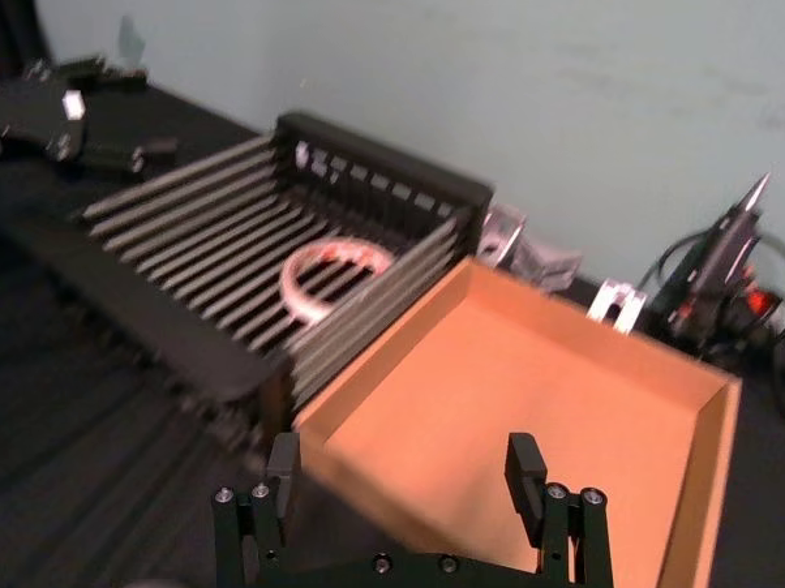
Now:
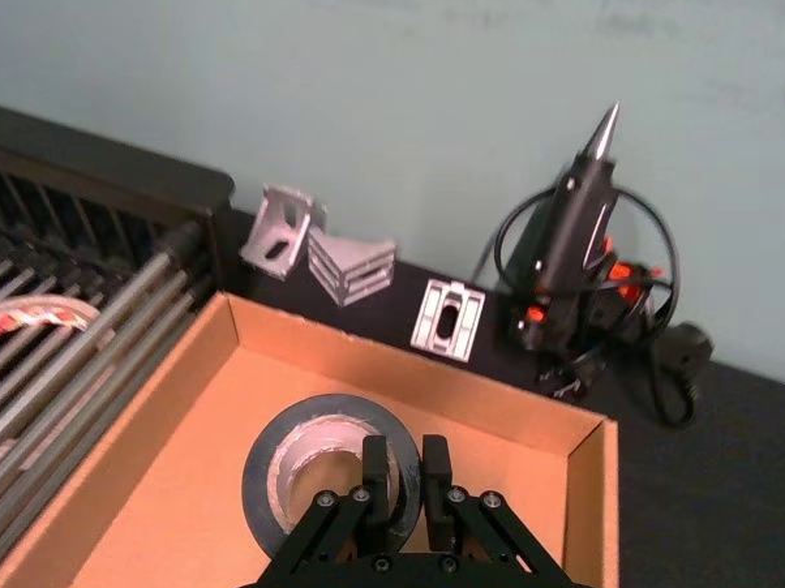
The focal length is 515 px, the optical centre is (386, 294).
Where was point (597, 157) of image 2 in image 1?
[746, 209]
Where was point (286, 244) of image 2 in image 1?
[495, 249]
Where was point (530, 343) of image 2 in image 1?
[676, 331]
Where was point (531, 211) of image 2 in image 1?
[690, 246]
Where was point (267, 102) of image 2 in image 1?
[507, 150]
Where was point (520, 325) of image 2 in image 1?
[671, 318]
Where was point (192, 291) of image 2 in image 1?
[452, 252]
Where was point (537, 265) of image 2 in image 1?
[689, 279]
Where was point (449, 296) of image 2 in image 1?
[618, 294]
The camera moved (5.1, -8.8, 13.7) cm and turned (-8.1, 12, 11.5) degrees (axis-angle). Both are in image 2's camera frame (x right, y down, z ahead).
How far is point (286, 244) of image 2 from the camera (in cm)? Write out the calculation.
Match in image 1: (495, 249)
Lens distortion: small
Without the rotation = (495, 249) rotated by (8.1, -12, -11.5) degrees = (369, 166)
Disparity in x = 369 - 286 = 83 px
Pixels from centre = 369 - 386 = -17 px
Depth = (focal length * move right - pixels from centre * move ahead) / disparity = (515 * 5.1 - (-17) * 13.7) / 83 = (2626.5 - (-232.9)) / 83 = 2859.4 / 83 = 34.5 cm
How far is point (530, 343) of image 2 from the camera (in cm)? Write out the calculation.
Match in image 1: (676, 331)
Lens distortion: small
Without the rotation = (676, 331) rotated by (8.1, -12, -11.5) degrees = (544, 215)
Disparity in y = 215 - 343 = -128 px
Pixels from centre = 215 - 294 = -79 px
Depth = (focal length * move down - pixels from centre * move ahead) / disparity = (515 * (-8.8) - (-79) * 13.7) / (-128) = (-4532 - (-1082.3)) / (-128) = -3449.7 / (-128) = 27.0 cm
